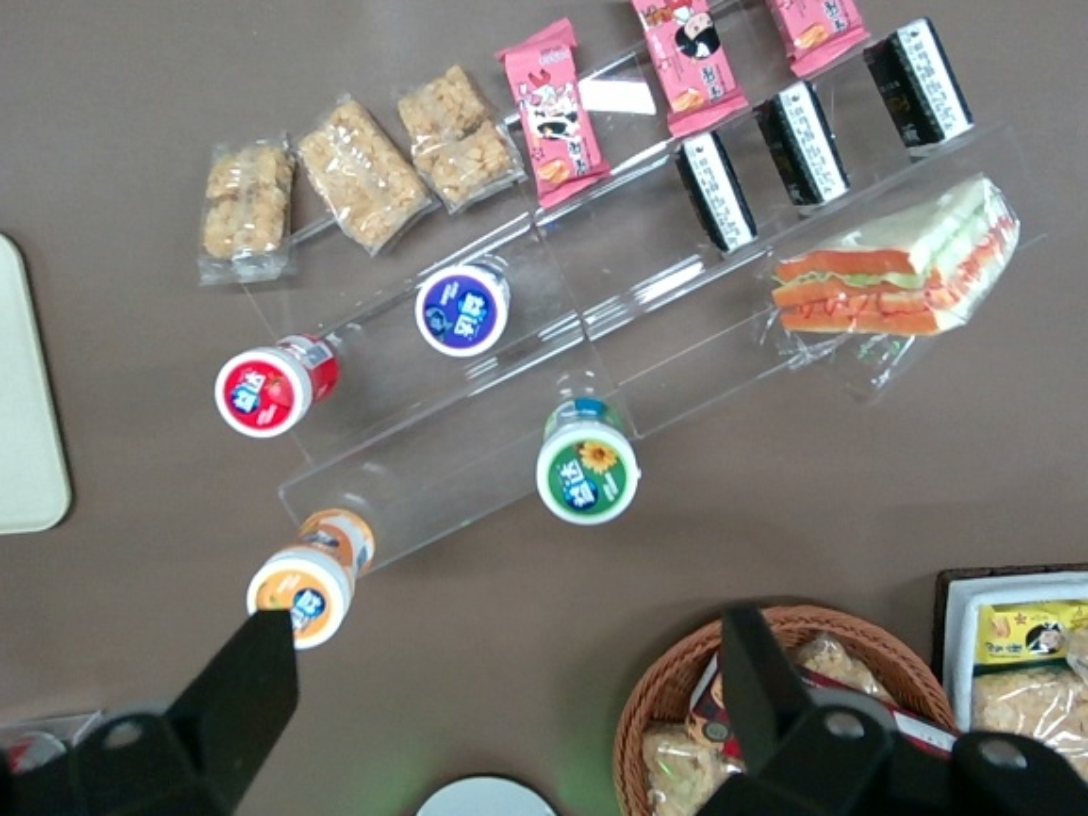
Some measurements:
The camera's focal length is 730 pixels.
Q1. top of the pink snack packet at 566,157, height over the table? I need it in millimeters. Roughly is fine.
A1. 68

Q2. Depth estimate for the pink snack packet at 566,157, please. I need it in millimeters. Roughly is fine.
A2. 524

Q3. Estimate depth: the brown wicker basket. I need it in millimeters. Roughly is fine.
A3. 629

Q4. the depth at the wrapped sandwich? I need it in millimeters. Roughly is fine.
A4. 349

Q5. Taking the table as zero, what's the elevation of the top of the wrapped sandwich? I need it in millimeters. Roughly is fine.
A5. 255

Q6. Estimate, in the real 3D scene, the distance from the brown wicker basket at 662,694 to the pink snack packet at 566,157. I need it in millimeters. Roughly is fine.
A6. 457

